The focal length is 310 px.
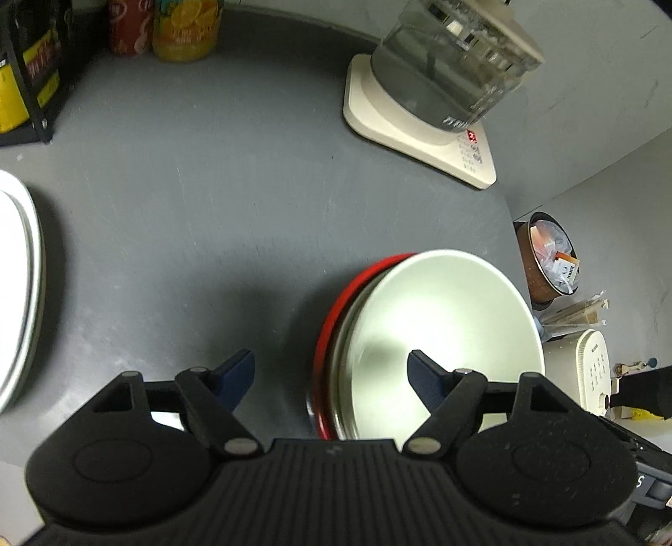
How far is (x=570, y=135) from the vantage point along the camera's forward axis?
1.657 feet

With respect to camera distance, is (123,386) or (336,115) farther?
(336,115)

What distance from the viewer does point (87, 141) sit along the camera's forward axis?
8.00 inches

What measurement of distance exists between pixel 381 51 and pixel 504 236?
0.914 feet

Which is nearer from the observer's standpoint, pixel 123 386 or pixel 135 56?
pixel 123 386

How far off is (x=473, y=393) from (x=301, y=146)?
27.3 centimetres

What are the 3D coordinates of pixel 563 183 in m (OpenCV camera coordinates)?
(0.668, -0.278, 0.700)

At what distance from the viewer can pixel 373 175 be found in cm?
31.1

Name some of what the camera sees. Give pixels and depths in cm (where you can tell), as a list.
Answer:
- red dish (331, 323)
- grey tabletop (209, 189): 23.9 cm
- bowl (444, 331): 20.5 cm
- kettle (449, 67): 22.7 cm

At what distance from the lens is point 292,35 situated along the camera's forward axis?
31.6 centimetres

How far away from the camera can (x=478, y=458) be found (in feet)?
0.17

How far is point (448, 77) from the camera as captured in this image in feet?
0.77

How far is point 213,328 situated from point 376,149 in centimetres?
24.9

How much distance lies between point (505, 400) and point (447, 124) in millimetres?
293

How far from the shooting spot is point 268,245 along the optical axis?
246 mm

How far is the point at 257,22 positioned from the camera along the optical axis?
0.949 feet

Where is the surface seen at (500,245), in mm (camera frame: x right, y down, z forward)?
(215, -43, 365)

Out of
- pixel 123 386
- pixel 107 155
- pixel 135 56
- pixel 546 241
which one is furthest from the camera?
pixel 546 241
